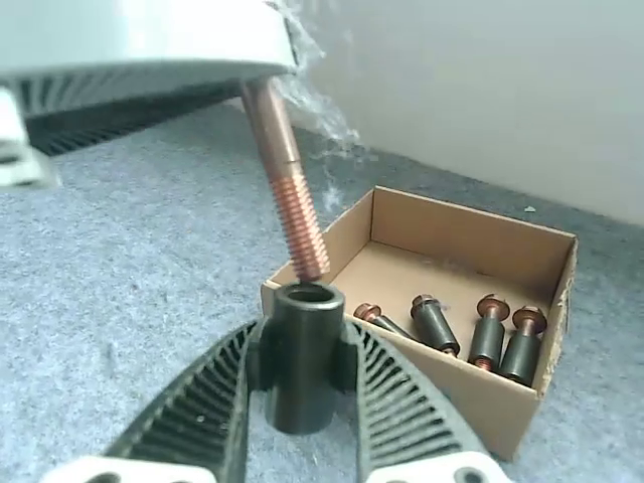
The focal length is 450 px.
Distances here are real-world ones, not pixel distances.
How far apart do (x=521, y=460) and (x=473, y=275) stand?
14.6 cm

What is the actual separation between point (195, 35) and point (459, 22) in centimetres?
42.2

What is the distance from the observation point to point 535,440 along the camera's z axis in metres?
0.23

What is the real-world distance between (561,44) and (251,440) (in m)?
0.39

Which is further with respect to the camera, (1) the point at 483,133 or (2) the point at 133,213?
(1) the point at 483,133

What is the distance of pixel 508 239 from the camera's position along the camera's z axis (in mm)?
325

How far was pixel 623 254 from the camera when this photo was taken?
372mm

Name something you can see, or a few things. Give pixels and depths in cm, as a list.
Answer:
- cardboard box (498, 406): 20.8 cm
- copper bolt (284, 190): 11.3 cm
- black sleeve (300, 354): 11.2 cm

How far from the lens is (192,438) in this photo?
3.20 inches

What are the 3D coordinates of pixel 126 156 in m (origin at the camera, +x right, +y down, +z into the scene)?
(-0.251, -0.103, 0.551)

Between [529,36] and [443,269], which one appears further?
[529,36]

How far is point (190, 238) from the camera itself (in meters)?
0.40

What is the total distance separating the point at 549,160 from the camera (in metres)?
0.44

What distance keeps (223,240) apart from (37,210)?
0.20 metres

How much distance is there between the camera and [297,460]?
22.6 cm

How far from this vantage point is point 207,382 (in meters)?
0.10

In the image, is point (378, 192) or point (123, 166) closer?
point (378, 192)

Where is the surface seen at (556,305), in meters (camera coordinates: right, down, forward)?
(0.132, 0.038, 0.270)
